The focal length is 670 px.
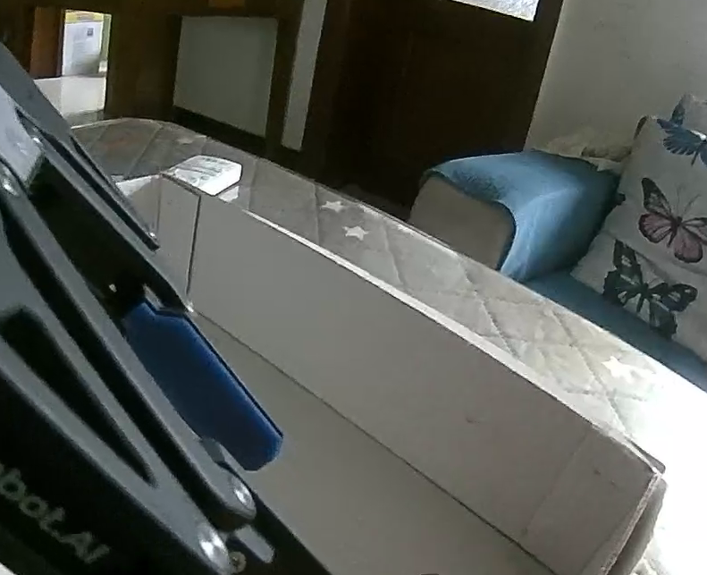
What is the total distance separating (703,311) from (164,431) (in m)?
1.440

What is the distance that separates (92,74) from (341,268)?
4080 mm

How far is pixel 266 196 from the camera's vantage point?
54.8 cm

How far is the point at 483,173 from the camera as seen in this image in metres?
1.258

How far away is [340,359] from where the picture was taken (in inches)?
11.25

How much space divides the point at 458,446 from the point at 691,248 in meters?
1.312

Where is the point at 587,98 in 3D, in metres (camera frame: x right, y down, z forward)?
(0.675, -0.574, 1.830)

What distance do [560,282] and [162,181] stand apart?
3.912 ft

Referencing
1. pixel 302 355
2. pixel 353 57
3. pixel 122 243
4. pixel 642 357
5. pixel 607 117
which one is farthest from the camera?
pixel 353 57

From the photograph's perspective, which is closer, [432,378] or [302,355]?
[432,378]

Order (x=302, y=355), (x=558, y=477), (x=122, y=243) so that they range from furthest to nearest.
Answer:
(x=302, y=355), (x=558, y=477), (x=122, y=243)

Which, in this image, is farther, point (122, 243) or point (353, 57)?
point (353, 57)

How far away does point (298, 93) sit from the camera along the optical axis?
2589mm

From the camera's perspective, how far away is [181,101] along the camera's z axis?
2.942 meters

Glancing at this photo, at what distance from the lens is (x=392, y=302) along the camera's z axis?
263 mm

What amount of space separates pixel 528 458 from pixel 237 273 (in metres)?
0.157

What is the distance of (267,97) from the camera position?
263.2 cm

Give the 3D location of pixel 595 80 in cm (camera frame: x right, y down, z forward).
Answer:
(69.5, -62.5, 180.3)

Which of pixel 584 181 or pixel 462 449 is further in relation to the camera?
pixel 584 181

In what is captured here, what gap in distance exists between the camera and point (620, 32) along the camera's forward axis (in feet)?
5.641

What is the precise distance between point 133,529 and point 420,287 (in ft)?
1.262

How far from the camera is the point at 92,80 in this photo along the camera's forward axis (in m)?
3.671

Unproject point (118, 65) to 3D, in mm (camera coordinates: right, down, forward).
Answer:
(-1081, -1103, 2956)
